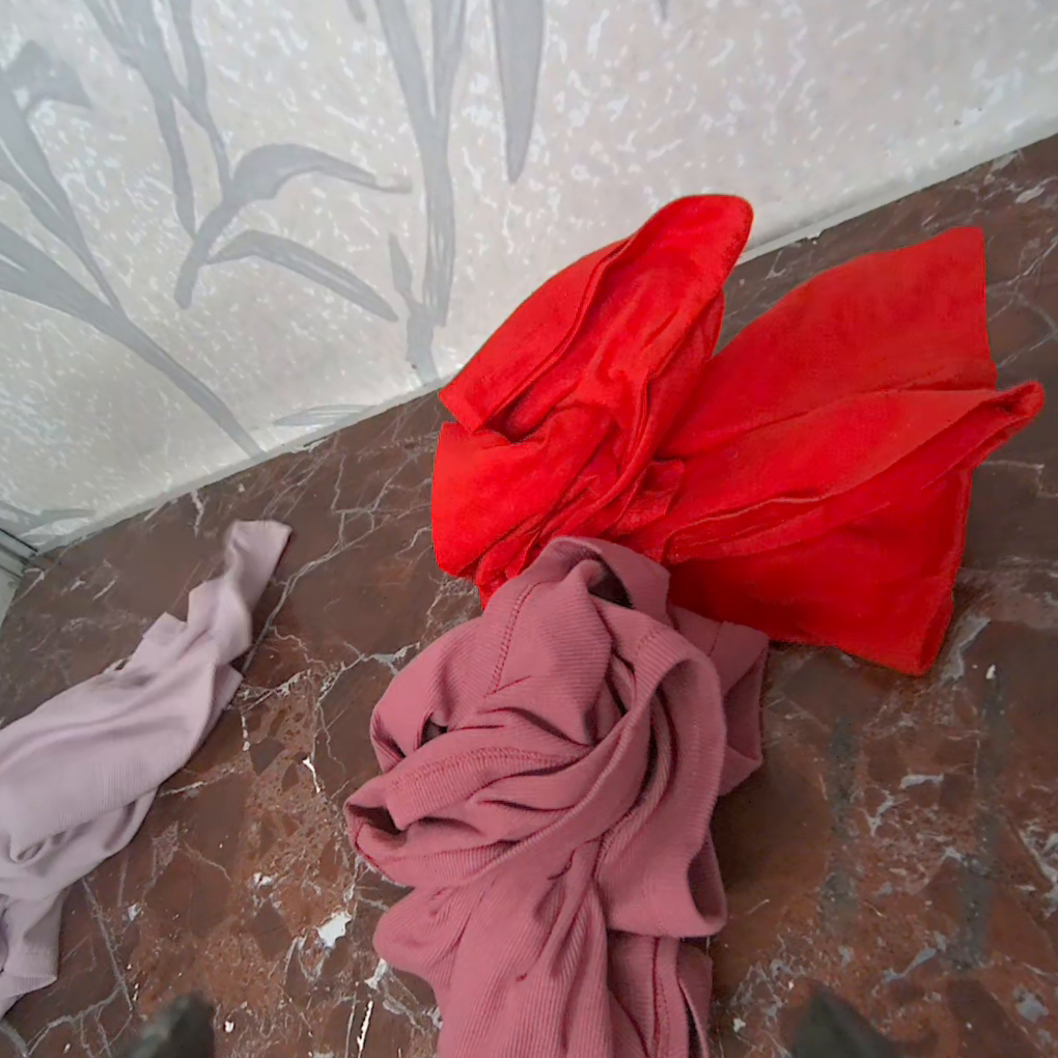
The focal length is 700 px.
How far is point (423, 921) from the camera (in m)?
0.298
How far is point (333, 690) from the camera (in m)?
0.455
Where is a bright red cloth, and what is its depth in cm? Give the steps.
Position in the image: (775, 463)
Opposite edges: (464, 370), (983, 457)
Size in pixels = sqrt((983 - 464)^2 + (457 - 370)^2) = 526 px
Real size: about 22.2 cm
Distance from the camera = focal length * real size / size in pixels = 700 * 22.2 / 526 = 29.5 cm
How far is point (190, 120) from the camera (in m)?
0.440
